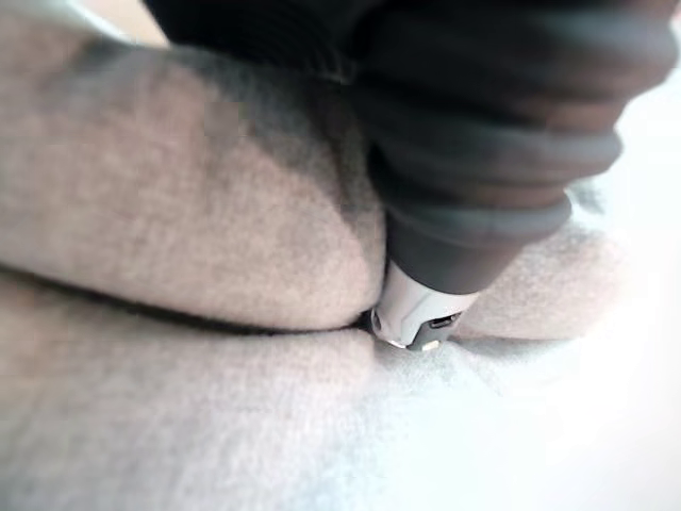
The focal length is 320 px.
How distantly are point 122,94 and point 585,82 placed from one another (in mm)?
71

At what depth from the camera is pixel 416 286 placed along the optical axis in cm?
7.0

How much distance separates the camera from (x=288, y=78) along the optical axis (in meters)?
0.065

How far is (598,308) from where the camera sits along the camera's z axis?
3.43 inches

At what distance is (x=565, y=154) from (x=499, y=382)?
3.21 inches

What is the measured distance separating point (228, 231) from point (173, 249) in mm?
10

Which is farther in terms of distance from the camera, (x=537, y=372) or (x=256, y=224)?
(x=537, y=372)

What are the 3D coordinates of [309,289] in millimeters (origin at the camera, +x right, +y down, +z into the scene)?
(-9, 5, 71)

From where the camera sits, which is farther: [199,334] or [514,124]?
[199,334]

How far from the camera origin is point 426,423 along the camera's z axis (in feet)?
0.272

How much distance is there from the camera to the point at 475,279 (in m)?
0.069

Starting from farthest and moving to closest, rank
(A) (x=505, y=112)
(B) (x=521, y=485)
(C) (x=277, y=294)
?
(B) (x=521, y=485)
(C) (x=277, y=294)
(A) (x=505, y=112)

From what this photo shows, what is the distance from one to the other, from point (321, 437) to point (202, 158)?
2.43 inches

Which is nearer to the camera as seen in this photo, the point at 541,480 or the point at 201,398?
the point at 201,398

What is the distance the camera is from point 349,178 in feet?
0.222

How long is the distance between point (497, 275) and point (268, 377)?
0.181 feet

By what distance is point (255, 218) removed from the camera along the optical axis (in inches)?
2.48

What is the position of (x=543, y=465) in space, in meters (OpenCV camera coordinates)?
(0.067, 0.069, 0.110)

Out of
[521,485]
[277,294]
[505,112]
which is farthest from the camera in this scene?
[521,485]

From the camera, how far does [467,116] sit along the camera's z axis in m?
0.049

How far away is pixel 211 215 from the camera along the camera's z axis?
60mm

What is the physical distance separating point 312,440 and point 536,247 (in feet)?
0.219

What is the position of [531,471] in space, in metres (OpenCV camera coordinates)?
(0.060, 0.068, 0.106)
